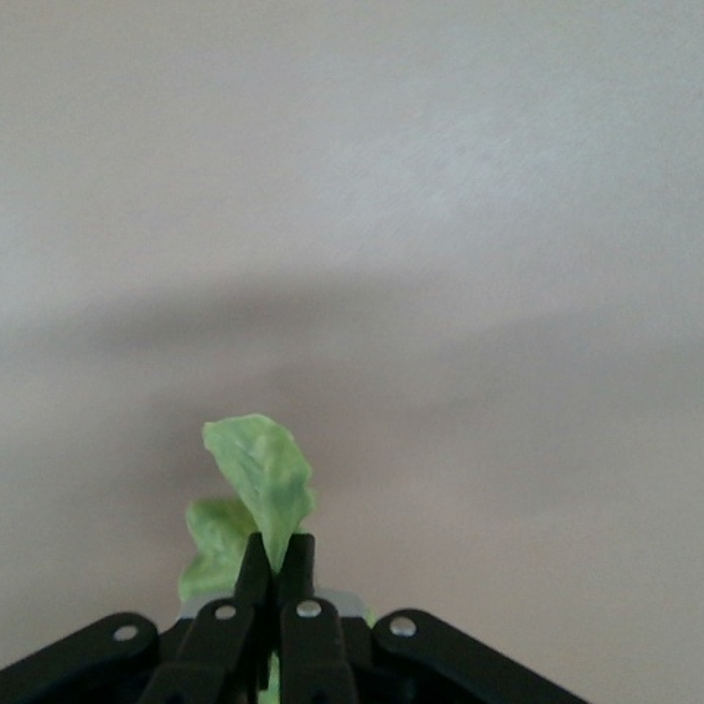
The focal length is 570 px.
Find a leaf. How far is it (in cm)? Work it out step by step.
Location: (258, 455)
Edges: (240, 498), (307, 462)
Size in the image = sqrt((307 - 240)^2 + (498 - 462)^2) = 76 px
True size: about 2.2 cm
Depth = focal length * true size / size in the image = 570 * 2.2 / 76 = 16.5 cm
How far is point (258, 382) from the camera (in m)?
0.32
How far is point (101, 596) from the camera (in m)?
0.35
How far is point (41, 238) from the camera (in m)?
0.31
